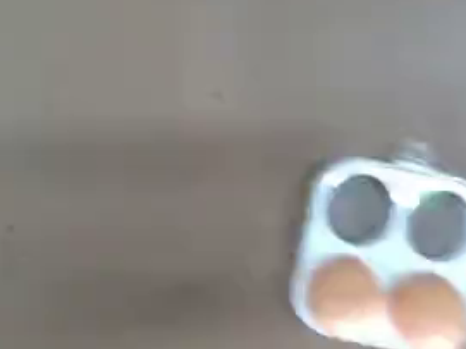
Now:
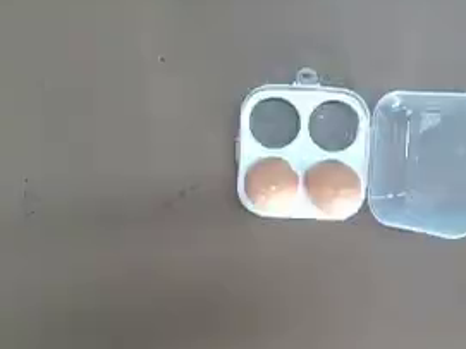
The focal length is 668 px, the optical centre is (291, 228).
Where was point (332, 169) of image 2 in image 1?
[431, 286]
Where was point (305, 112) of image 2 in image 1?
[403, 201]
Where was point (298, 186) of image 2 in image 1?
[380, 304]
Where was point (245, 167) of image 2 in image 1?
[308, 264]
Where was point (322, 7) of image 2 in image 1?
[447, 59]
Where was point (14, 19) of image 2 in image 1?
[21, 14]
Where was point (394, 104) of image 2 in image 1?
out of view
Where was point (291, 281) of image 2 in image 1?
out of view
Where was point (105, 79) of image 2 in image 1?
[134, 114]
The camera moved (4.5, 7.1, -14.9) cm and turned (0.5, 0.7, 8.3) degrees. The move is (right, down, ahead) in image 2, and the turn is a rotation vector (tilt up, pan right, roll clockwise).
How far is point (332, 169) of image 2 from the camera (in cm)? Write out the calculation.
Match in image 1: (431, 286)
Lens distortion: small
Corrected for the turn = (431, 286) rotated by (-0.5, -0.7, -8.3) degrees = (430, 272)
Disparity in y = 272 - 169 = 103 px
Pixels from centre = 272 - 228 = 44 px
Depth = (focal length * move down - pixels from centre * move ahead) / disparity = (668 * 7.1 - 44 * (-14.9)) / 103 = (4742.8 - (-655.6)) / 103 = 5398.4 / 103 = 52.4 cm
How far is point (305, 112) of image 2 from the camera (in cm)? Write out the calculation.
Match in image 1: (403, 201)
Lens distortion: small
Corrected for the turn = (403, 201) rotated by (-0.5, -0.7, -8.3) degrees = (390, 192)
Disparity in x = 390 - 305 = 85 px
Pixels from centre = 390 - 291 = 99 px
Depth = (focal length * move right - pixels from centre * move ahead) / disparity = (668 * 4.5 - 99 * (-14.9)) / 85 = (3006 - (-1475.1)) / 85 = 4481.1 / 85 = 52.7 cm
